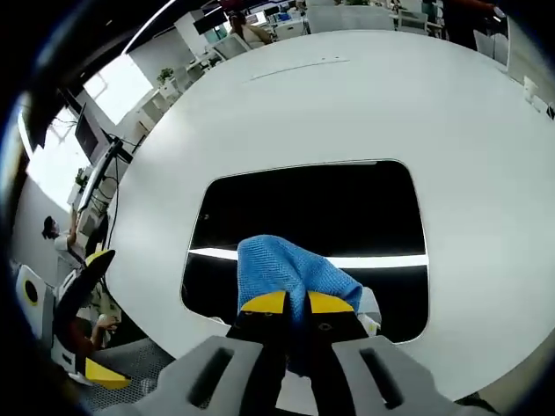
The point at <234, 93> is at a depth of 15.5 inches.
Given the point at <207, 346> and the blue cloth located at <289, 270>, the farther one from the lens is the blue cloth located at <289, 270>.
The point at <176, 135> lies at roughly 16.0 inches from the camera.
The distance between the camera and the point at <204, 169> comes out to 10.3 inches.
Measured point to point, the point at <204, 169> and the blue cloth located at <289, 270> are 8.5 inches apart.
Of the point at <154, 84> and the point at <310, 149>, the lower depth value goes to the point at <310, 149>.
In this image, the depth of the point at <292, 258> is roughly 4.5 inches.
